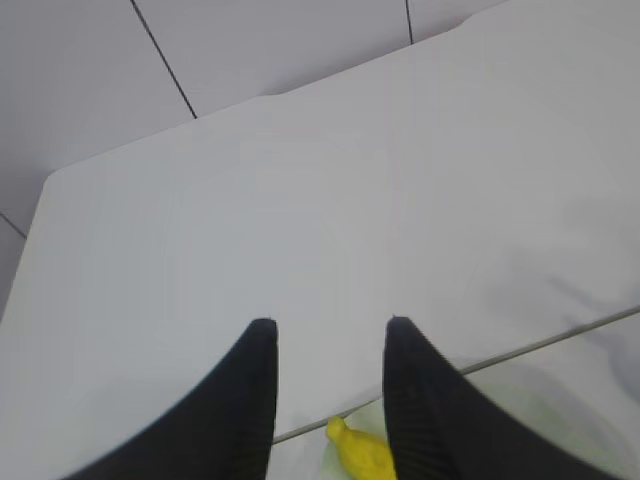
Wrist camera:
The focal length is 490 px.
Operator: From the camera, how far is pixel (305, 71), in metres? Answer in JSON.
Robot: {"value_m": 0.864}
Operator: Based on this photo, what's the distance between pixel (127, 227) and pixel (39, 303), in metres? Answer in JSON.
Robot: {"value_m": 0.148}
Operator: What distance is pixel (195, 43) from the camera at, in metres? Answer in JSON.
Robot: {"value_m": 0.790}
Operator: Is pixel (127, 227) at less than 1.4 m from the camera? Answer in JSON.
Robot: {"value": true}
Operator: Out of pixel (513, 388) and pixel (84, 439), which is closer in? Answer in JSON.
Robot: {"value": "pixel (513, 388)"}
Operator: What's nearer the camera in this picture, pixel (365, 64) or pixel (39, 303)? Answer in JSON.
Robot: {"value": "pixel (39, 303)"}
